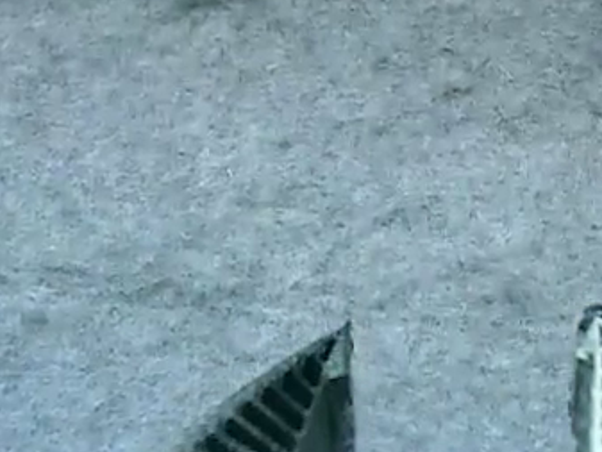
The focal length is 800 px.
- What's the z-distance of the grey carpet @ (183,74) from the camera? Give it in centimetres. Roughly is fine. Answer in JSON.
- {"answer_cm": 28}
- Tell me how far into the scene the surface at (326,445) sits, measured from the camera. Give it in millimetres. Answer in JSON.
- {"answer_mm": 119}
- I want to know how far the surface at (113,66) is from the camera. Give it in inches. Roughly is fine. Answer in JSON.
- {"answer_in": 11}
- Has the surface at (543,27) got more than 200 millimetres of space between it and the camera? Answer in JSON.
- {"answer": true}
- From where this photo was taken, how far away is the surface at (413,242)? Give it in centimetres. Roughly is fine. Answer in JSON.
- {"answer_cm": 24}
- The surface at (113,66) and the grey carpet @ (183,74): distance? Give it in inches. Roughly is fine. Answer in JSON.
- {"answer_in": 1}
